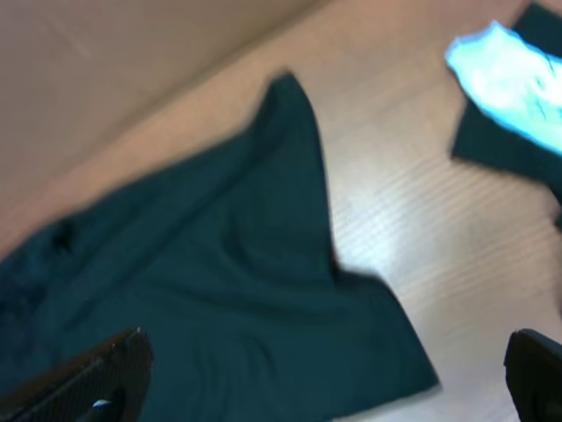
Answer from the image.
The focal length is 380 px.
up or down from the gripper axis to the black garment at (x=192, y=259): Down
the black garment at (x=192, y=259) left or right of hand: Left
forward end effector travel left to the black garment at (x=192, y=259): 352 millimetres
